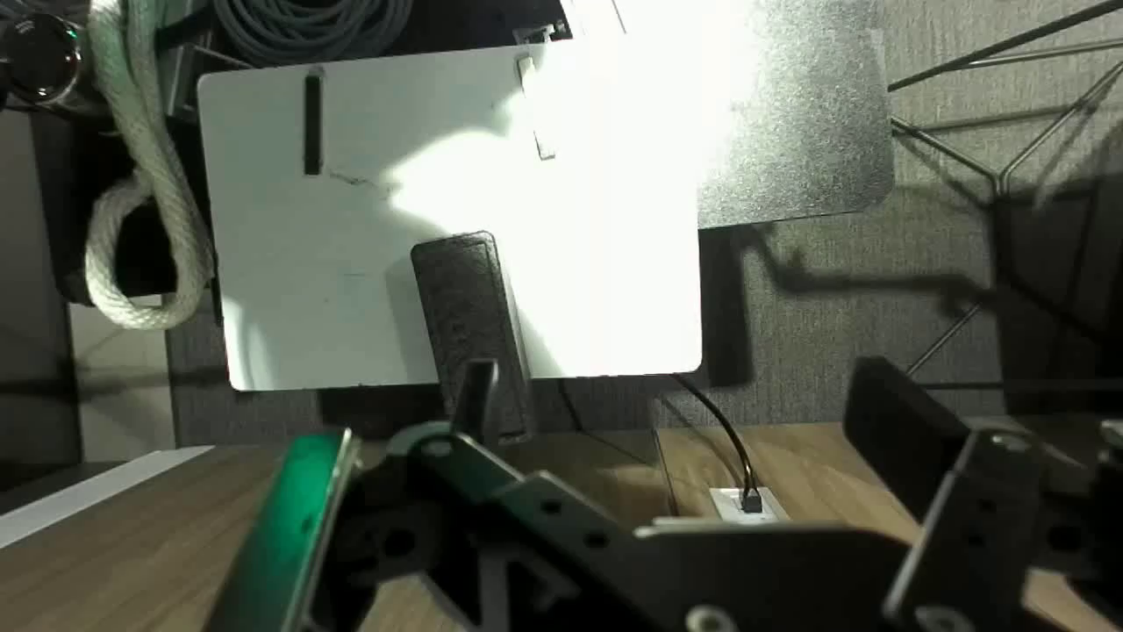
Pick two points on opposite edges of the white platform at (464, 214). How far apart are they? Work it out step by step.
Physical size ≈ 29.5 cm
Edge pixels: (214, 228), (694, 202)
Apparent size = √((694 - 214)² + (228 - 202)²) = 481 px
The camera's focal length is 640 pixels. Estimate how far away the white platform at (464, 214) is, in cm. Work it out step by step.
Distance = focal length × physical size / apparent size = 640 × 29.5 / 481 = 39.3 cm
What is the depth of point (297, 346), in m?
0.41
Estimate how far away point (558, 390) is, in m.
1.32
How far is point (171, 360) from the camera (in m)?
1.28
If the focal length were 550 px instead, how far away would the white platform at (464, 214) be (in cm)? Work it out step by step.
Distance = focal length × physical size / apparent size = 550 × 29.5 / 481 = 33.7 cm
